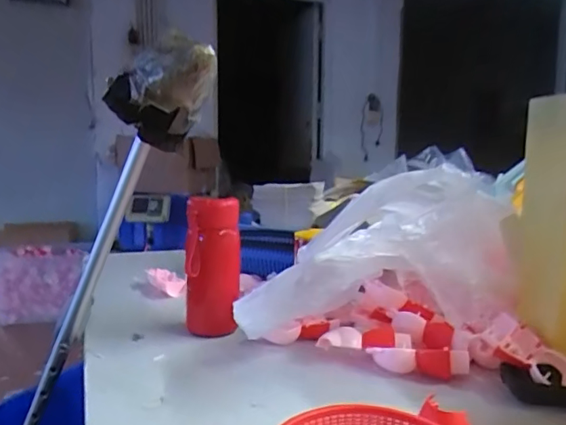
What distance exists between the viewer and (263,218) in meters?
0.993

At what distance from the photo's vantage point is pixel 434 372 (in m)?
0.561

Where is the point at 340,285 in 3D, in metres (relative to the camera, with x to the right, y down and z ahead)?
(0.063, 0.081, 0.568)

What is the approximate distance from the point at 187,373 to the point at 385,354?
0.720 feet

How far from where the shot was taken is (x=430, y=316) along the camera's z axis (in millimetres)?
624

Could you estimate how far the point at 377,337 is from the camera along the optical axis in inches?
23.58

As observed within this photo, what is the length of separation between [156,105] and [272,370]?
1.027 feet

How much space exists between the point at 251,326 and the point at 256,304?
34 mm

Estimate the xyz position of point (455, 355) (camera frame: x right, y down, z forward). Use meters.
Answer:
(0.182, 0.151, 0.542)

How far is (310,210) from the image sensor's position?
0.948 m

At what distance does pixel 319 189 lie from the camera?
97.8cm

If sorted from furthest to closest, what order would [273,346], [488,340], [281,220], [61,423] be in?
[61,423] > [281,220] > [273,346] > [488,340]

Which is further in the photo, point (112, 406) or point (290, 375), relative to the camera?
point (290, 375)

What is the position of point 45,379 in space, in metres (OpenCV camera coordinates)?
(-0.300, 0.211, 0.650)

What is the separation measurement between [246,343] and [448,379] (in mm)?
242

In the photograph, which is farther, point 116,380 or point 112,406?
point 116,380

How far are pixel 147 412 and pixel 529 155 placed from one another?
18.90 inches

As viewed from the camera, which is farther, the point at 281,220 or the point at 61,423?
the point at 61,423

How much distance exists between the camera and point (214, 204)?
2.155 feet

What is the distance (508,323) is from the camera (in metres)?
0.549

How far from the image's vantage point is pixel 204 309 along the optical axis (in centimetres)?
78.3

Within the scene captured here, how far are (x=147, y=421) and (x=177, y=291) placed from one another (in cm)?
37.7

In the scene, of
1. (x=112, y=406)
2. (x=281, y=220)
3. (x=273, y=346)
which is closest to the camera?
(x=112, y=406)
